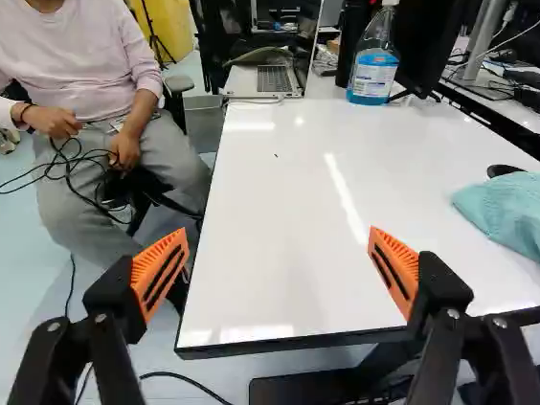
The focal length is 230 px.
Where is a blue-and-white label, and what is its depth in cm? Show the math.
Position in the image: (376, 69)
Opposite edges: (355, 71), (394, 77)
Size in pixels = sqrt((394 - 355)**2 + (77 - 71)**2) = 39 px
True size ~ 9.6 cm
Distance from the camera = focal length * true size / size in pixels = 230 * 9.6 / 39 = 56.6 cm
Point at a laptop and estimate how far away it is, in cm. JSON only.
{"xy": [282, 78], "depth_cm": 71.0}
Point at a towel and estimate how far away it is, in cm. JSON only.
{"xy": [521, 209], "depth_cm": 27.2}
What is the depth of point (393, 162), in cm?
40.5
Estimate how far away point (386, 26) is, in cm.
49.9
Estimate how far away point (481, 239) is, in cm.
28.0
